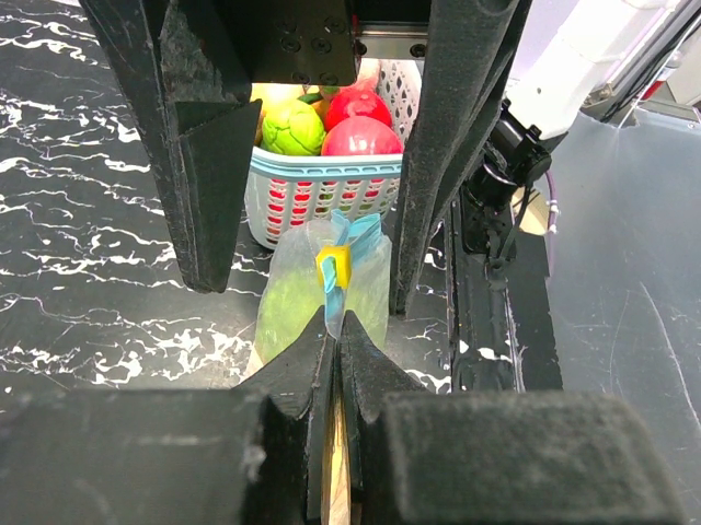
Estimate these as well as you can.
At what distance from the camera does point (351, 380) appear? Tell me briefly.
Looks like 3.5 inches.
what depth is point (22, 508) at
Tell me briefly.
Around 1.1 inches.
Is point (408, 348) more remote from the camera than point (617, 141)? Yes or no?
No.
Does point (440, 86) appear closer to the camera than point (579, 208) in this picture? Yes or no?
Yes.
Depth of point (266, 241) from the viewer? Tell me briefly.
18.4 inches or so.
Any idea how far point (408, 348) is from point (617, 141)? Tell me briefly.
roughly 22.0 inches
